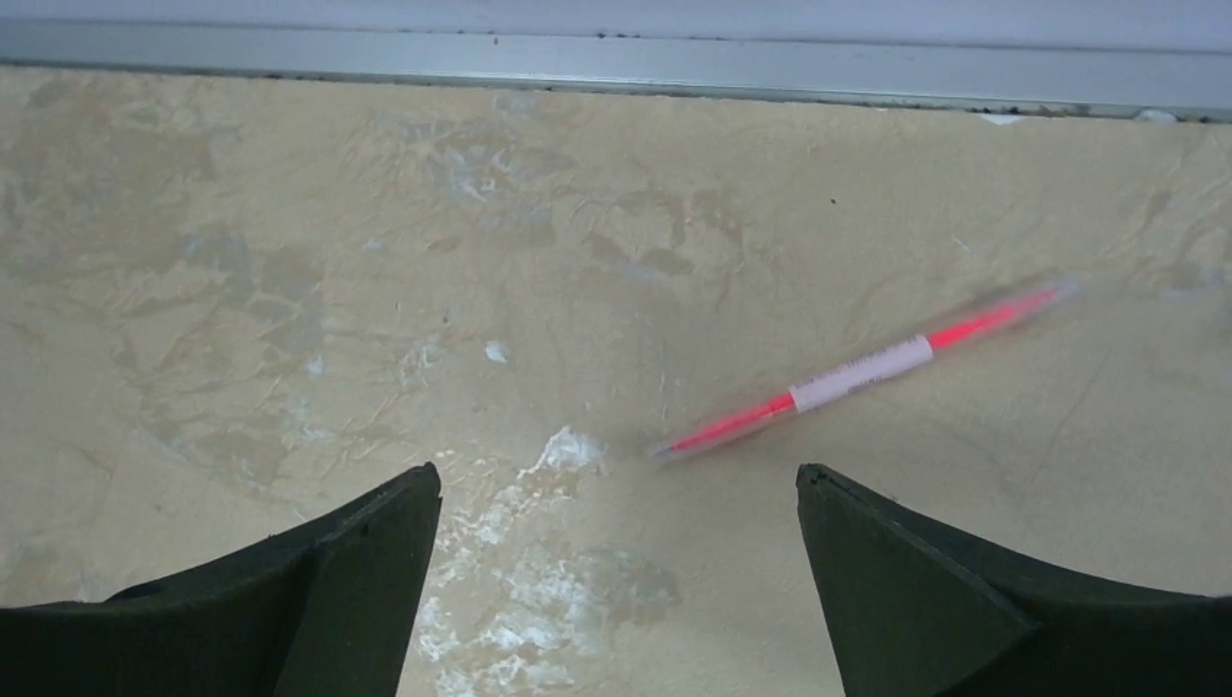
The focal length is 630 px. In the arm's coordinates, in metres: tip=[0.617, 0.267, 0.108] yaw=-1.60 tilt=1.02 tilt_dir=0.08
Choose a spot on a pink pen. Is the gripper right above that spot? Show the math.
Pink pen: at (891, 362)
Where the gripper would land: (660, 473)
Gap right in the image ≈ 0.081 m
Gap up in the image ≈ 0.037 m
Image right, in the arm's axes = (cos(yaw), sin(yaw)) = (cos(-1.60), sin(-1.60)) = (-0.029, -1.000)
Image up, in the arm's axes = (-sin(yaw), cos(yaw)) = (1.000, -0.029)
Move = gap right × image right + gap up × image up = 0.081 × (-0.029, -1.000) + 0.037 × (1.000, -0.029) = (0.035, -0.082) m
Goal = tip + move = (0.617, 0.267) + (0.035, -0.082) = (0.652, 0.185) m
Length of the move = √(0.035² + (-0.082)²) = 0.089 m
Lined up (within 0.02 m)? 0.089 ≥ 0.02, so no
